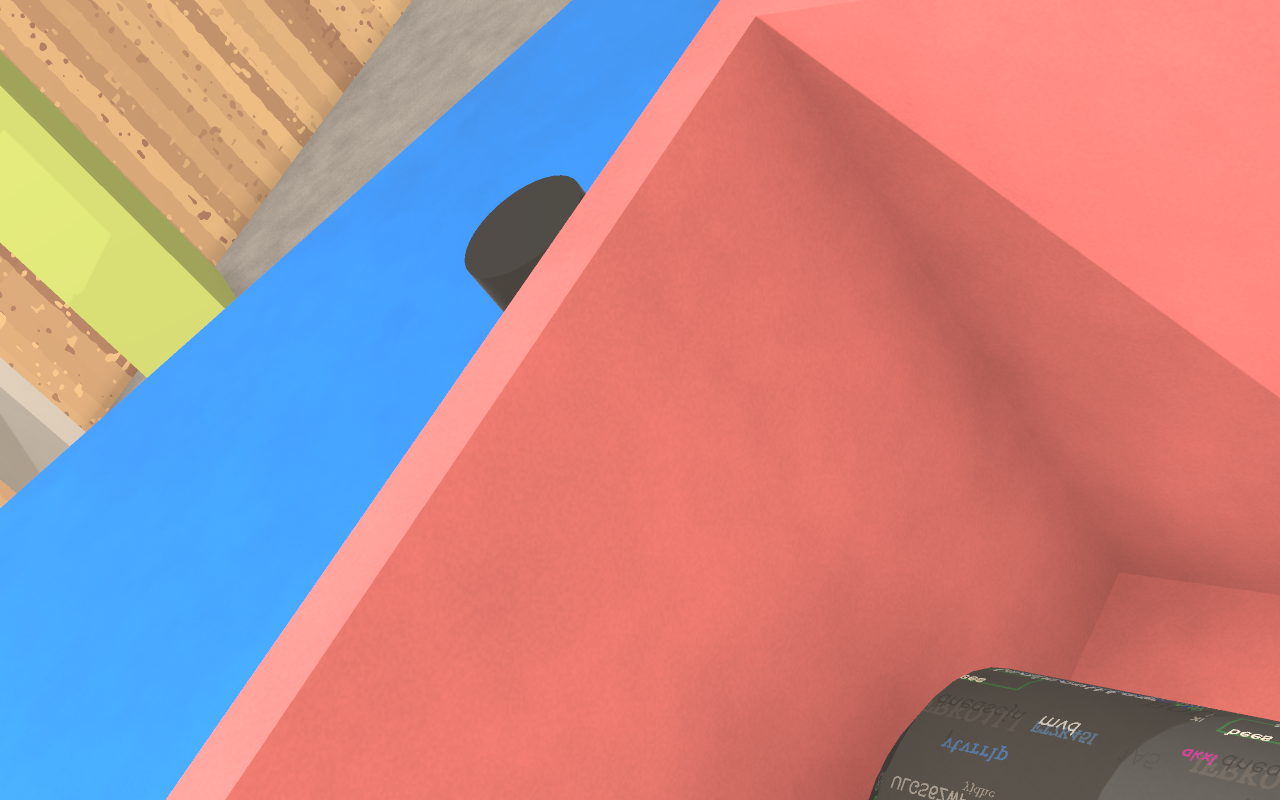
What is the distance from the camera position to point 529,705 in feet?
0.885

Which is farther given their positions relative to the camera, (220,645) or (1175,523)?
(220,645)

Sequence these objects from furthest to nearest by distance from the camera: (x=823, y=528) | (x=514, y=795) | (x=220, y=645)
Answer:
(x=220, y=645) > (x=823, y=528) > (x=514, y=795)

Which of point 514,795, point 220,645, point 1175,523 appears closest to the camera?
point 514,795

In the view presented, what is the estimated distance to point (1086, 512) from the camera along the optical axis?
1.234ft

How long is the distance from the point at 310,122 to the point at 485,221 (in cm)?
308.5

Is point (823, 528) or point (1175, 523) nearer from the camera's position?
point (823, 528)

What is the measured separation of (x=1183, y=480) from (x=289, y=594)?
33.5 cm

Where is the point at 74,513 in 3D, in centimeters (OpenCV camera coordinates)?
(-23.7, 4.8, 71.9)

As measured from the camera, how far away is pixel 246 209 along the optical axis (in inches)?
127.81

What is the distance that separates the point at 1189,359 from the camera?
12.33 inches

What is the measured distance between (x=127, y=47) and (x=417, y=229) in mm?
2555

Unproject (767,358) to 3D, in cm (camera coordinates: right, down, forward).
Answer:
(2.3, -0.7, 30.4)

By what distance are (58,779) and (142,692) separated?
40 mm

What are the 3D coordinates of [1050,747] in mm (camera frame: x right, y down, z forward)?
(69, 58, 287)

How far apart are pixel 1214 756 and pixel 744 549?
0.277 ft

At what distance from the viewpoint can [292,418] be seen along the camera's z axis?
0.667 meters

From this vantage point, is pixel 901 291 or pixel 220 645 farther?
pixel 220 645

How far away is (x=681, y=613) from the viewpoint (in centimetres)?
29.2

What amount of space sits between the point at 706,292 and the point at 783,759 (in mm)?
88

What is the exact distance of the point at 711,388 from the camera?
11.59 inches

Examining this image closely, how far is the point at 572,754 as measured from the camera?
276 millimetres

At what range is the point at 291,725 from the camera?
23.9 cm
